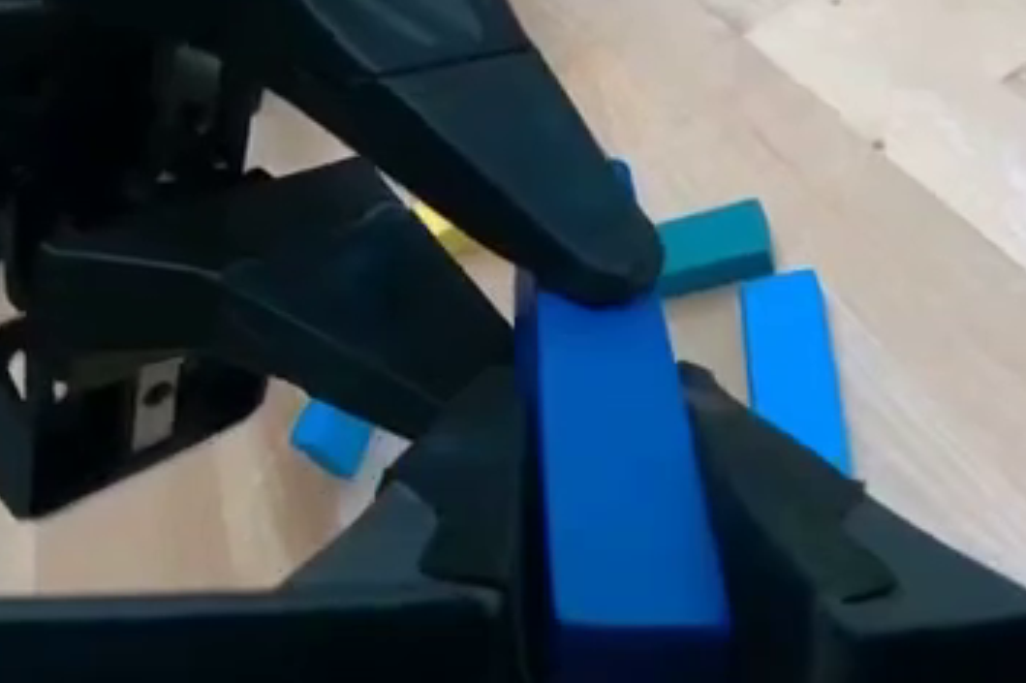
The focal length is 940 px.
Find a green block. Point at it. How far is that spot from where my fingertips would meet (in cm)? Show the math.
Where the fingertips would meet: pixel (610, 403), depth ≈ 10.9 cm
Green block: pixel (719, 239), depth ≈ 32.9 cm
Ahead = object depth - fingertip depth = 32.9 - 10.9 = 22.0 cm
Right of the fingertips ≈ 5.9 cm
Down from the fingertips ≈ -2.0 cm
Straight-line distance = √(ahead² + right² + down²) = √(22.0² + 5.9² + (-2.0)²) = 22.9 cm
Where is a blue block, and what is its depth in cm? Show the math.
Position in the image: (783, 297)
Opposite edges: (751, 384), (834, 371)
Apparent span = √((834 - 751)² + (384 - 371)²) = 84 px
Real span ≈ 2.5 cm
Distance = focal length × real span / apparent span = 940 × 2.5 / 84 = 28.0 cm
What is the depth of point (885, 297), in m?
0.299
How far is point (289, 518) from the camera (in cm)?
35.3
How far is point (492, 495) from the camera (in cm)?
7.2
